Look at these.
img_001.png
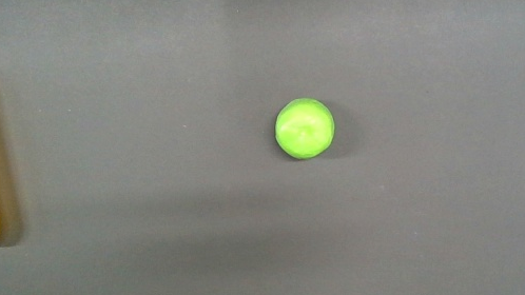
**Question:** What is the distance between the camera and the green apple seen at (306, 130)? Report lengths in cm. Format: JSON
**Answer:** {"estimate_cm": 51}

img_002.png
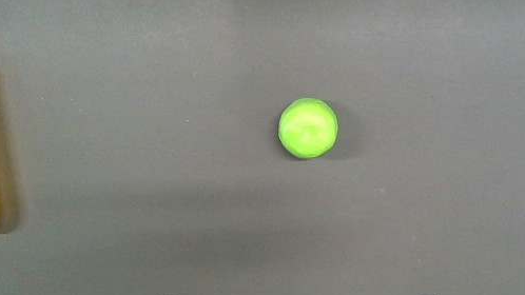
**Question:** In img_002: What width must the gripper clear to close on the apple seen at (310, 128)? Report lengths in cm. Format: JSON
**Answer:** {"estimate_cm": 8}

